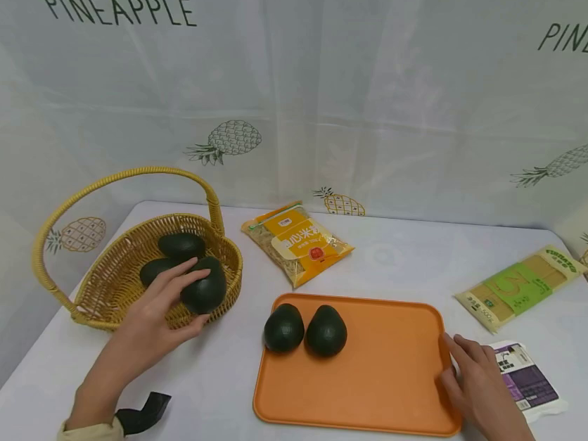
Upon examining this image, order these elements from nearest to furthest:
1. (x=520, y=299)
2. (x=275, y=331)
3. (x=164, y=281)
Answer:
(x=164, y=281) → (x=275, y=331) → (x=520, y=299)

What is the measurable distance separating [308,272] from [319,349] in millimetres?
163

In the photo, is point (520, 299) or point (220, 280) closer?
point (220, 280)

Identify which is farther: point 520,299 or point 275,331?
point 520,299

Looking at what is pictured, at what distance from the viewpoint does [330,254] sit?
2.120 ft

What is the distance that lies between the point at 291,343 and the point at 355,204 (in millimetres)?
364

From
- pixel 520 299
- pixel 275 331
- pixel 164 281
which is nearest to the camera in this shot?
pixel 164 281

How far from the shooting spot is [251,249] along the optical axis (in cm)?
70.2

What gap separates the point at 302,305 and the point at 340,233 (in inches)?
9.02

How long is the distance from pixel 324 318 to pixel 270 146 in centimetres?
35.3

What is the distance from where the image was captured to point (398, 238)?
2.350ft

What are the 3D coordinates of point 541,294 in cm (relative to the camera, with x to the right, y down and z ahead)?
(46.4, 15.6, 56.7)

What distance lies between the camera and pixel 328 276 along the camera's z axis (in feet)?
2.078

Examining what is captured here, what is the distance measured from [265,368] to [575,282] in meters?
0.612

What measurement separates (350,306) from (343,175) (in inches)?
11.14

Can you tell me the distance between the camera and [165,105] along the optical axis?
0.534 m

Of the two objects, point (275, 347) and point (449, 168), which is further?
point (449, 168)

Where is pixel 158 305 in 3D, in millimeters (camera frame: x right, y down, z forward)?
(-158, 111, 399)

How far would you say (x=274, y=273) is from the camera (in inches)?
25.23

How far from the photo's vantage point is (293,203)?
75.7cm

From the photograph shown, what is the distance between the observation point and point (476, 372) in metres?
0.430

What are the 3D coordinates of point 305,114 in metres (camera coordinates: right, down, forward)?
(0.019, -0.195, 0.524)

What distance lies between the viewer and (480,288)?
579 mm
